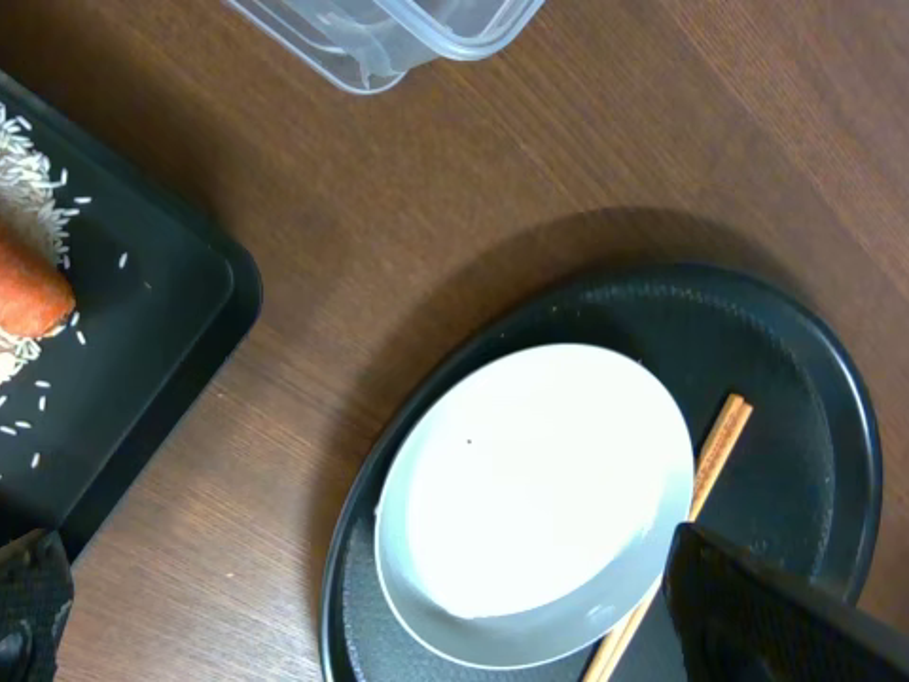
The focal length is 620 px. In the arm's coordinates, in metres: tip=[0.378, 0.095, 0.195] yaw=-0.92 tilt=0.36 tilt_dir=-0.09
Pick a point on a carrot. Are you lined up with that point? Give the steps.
Carrot: pixel (6, 277)
Going straight down, the gripper lands at: (263, 333)
Offset right in the picture ≈ -0.096 m
Offset up in the picture ≈ 0.031 m
Picture right, in the arm's axes = (cos(yaw), sin(yaw)) = (cos(-0.92), sin(-0.92)) = (0.606, -0.796)
Picture up, in the arm's axes = (-sin(yaw), cos(yaw)) = (0.796, 0.606)
Move = offset right * picture right + offset up * picture up = -0.096 * (0.606, -0.796) + 0.031 * (0.796, 0.606) = (-0.034, 0.095) m
Goal = tip + move = (0.378, 0.095) + (-0.034, 0.095) = (0.344, 0.190) m
Length of the move = sqrt((-0.034)^2 + 0.095^2) = 0.101 m
Lined up (within 0.02 m)? 0.101 >= 0.02, so no
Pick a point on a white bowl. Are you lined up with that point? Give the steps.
White bowl: pixel (536, 493)
Going straight down, the gripper lands at: (263, 333)
Offset right in the picture ≈ 0.149 m
Offset up in the picture ≈ -0.095 m
Picture right, in the arm's axes = (cos(yaw), sin(yaw)) = (cos(-0.92), sin(-0.92)) = (0.606, -0.796)
Picture up, in the arm's axes = (-sin(yaw), cos(yaw)) = (0.796, 0.606)
Move = offset right * picture right + offset up * picture up = 0.149 * (0.606, -0.796) + (-0.095) * (0.796, 0.606) = (0.015, -0.176) m
Goal = tip + move = (0.378, 0.095) + (0.015, -0.176) = (0.393, -0.081) m
Length of the move = sqrt(0.015^2 + (-0.176)^2) = 0.177 m
Lined up (within 0.02 m)? 0.177 >= 0.02, so no
